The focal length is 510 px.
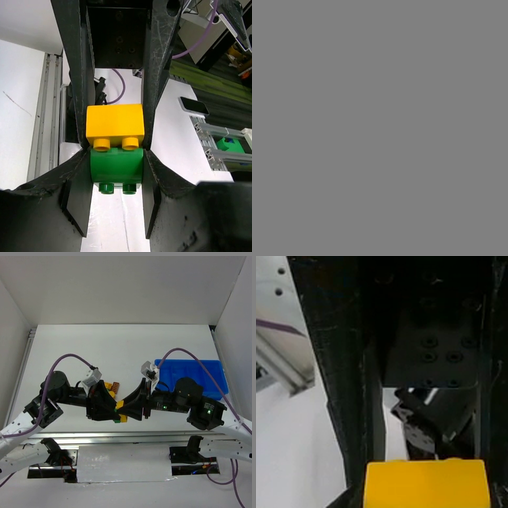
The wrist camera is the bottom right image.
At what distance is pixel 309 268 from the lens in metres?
0.15

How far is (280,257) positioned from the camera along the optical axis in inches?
19.01

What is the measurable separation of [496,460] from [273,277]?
0.37m

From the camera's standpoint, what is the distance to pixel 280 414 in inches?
33.17

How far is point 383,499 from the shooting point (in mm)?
129

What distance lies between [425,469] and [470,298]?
68 mm

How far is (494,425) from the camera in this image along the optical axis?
15.0cm

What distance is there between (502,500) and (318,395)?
0.71m

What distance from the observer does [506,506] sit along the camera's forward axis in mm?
118

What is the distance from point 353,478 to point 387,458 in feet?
1.74

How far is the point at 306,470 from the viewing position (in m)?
0.73

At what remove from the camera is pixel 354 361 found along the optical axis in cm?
15.5

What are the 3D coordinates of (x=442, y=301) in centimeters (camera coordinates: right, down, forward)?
(2.1, -2.7, 17.6)

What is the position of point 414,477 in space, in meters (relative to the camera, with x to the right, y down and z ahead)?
(0.009, 0.025, 0.133)

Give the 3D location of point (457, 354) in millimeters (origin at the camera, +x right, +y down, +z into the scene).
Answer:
(29, -10, 195)

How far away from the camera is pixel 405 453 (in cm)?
66.9
